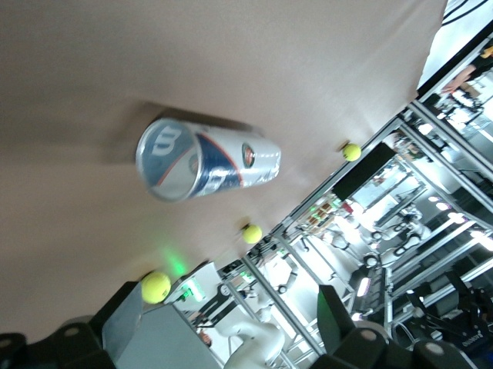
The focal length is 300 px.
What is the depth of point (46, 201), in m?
0.269
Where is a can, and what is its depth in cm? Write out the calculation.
Location: (226, 163)
Endpoints: (201, 195), (213, 127)
Apparent span = √((213 - 201)² + (195 - 127)²) = 69 px
Real span ≈ 7.4 cm
Depth = focal length · real span / apparent span = 300 · 7.4 / 69 = 32.2 cm
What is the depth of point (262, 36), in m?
0.294
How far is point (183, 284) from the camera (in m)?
0.976
